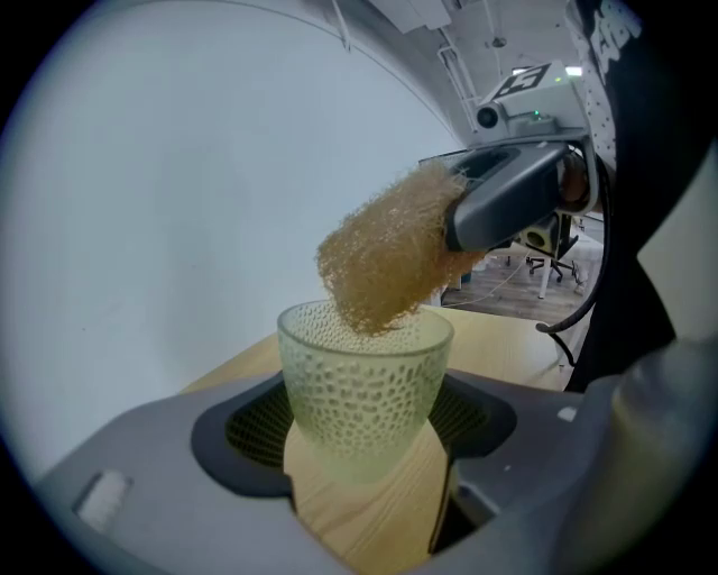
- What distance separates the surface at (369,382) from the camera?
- About 6.6 cm.
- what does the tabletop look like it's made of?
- light wood
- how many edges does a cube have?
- a cube has 12 edges.
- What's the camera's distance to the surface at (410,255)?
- About 7.1 cm.
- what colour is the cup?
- it's a pale, see-through green.
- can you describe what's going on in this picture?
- a gripper near the camera is holding a bumpy, see-through cup over a table. another gripper on the right is holding a fuzzy, mesh-like scrubber at the cup's opening, as if to clean it. there's a plain wall on the left and part of a room with a chair in the background.
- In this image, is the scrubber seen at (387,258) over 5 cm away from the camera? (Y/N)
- Y.
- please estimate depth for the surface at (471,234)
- About 6.4 cm.
